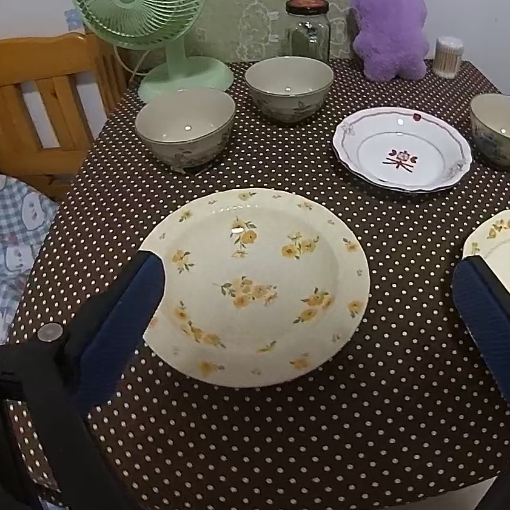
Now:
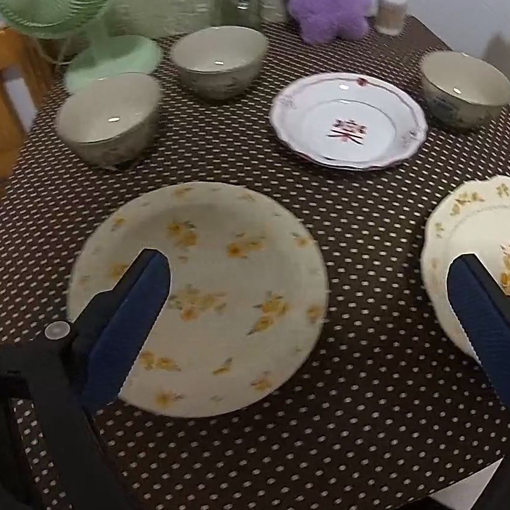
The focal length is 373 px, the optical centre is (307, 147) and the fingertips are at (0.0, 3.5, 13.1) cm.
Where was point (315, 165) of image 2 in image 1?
[369, 185]
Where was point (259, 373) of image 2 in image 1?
[298, 355]
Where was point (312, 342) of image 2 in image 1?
[351, 333]
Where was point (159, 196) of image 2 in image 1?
[226, 197]
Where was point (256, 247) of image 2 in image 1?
[309, 249]
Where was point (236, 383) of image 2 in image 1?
[276, 361]
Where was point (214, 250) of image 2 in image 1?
[270, 248]
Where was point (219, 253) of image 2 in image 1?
[275, 252]
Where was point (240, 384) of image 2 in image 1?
[280, 362]
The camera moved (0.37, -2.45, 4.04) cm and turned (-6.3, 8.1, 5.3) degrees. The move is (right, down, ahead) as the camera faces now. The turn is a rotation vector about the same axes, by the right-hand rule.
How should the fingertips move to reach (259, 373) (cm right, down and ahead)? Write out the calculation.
In image 1: (298, 355)
Lens distortion: too large to triangulate
Depth by eye: about 20.7 cm
Right of the camera: about -3.1 cm
Down from the camera: about 14.5 cm
Offset = (right, down, depth) - fingertips = (-3.1, 14.5, 20.7) - (0.0, 3.5, 13.1) = (-3.1, 11.0, 7.6) cm
Between the fingers? no
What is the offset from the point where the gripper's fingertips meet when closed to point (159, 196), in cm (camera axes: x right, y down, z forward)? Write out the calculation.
In image 1: (226, 197)
Lens distortion: too large to triangulate
Depth by eye: about 31.4 cm
Right of the camera: about -13.2 cm
Down from the camera: about 4.4 cm
Offset = (right, down, depth) - fingertips = (-13.2, 4.4, 31.4) - (0.0, 3.5, 13.1) = (-13.2, 0.9, 18.3) cm
Between the fingers? no
